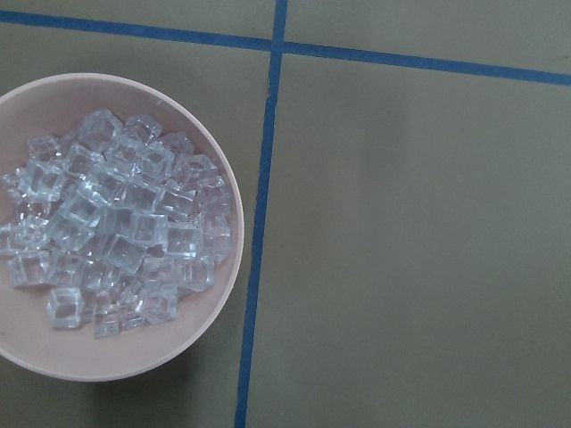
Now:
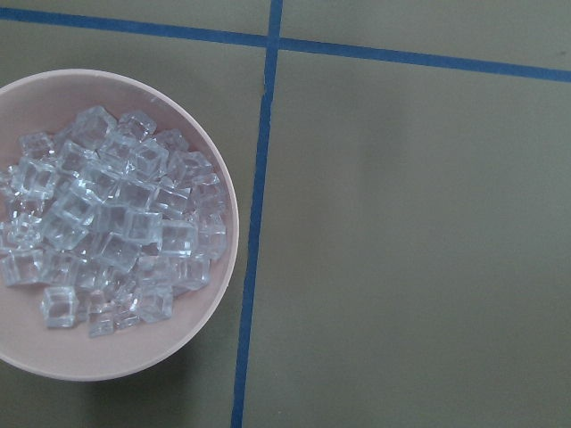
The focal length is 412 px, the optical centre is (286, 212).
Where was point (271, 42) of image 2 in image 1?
[275, 46]
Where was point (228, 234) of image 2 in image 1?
[233, 236]
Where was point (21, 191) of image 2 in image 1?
[28, 193]
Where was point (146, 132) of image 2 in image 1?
[152, 135]
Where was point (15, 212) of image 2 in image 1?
[22, 214]
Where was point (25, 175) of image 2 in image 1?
[32, 177]
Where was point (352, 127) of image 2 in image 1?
[356, 131]
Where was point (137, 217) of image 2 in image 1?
[143, 219]
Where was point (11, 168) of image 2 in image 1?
[18, 170]
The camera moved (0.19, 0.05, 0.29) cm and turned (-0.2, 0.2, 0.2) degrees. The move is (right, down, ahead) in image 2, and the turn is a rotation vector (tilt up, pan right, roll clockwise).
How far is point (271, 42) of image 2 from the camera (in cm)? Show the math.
Match in image 1: (275, 46)
Lens distortion: small
Without the rotation = (275, 46) rotated by (0.2, -0.2, -0.2) degrees = (273, 44)
Shift in x = 273 - 271 = 2 px, too small to triangulate
Depth ≈ 36.1 cm
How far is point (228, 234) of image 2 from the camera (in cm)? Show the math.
Match in image 1: (233, 236)
Lens distortion: small
Without the rotation = (233, 236) rotated by (0.2, -0.2, -0.2) degrees = (232, 235)
Shift in x = 232 - 228 = 4 px, too small to triangulate
Depth ≈ 29.9 cm
